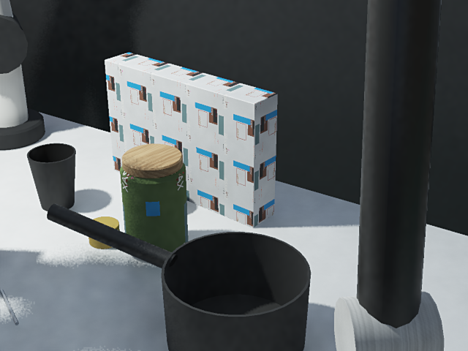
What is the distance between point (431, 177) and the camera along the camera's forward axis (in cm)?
132.4

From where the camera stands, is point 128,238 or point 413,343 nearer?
point 413,343

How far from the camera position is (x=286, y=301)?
91.5cm

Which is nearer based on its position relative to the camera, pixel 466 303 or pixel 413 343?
pixel 413 343

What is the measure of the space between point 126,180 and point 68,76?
855 mm

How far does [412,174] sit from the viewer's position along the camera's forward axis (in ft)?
2.071

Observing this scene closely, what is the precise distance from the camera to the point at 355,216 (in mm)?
1134

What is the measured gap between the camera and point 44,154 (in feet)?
3.801

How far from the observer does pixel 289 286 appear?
90.1 centimetres

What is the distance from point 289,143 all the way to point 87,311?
66.6cm

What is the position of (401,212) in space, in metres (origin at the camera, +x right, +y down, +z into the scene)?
(0.146, 0.032, 0.641)

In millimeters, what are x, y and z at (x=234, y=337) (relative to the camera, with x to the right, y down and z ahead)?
(0, 170, 773)

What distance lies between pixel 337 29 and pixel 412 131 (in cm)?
73.4

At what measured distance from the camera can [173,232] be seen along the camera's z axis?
3.298 feet

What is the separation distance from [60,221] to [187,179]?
29.8 cm

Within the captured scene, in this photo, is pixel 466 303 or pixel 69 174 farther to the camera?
pixel 69 174

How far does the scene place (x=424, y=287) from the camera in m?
0.969
